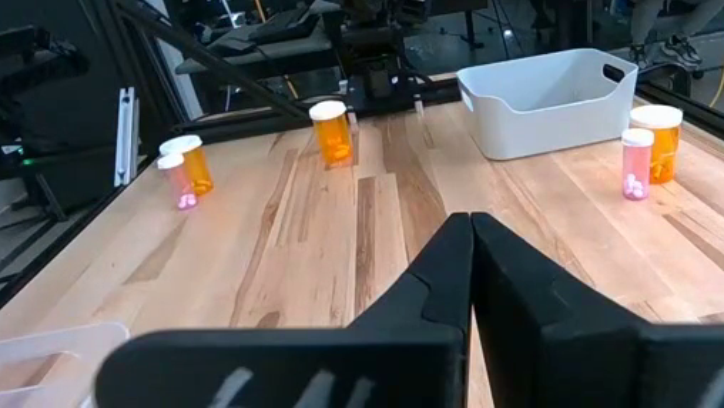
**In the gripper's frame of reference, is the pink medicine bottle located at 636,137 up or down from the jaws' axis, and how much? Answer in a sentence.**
The gripper should go 7.6 centimeters down.

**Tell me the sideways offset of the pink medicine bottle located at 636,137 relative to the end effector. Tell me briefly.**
About 17.1 centimeters right, I think.

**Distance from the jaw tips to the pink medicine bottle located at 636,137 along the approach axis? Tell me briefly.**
Approx. 29.1 centimeters.

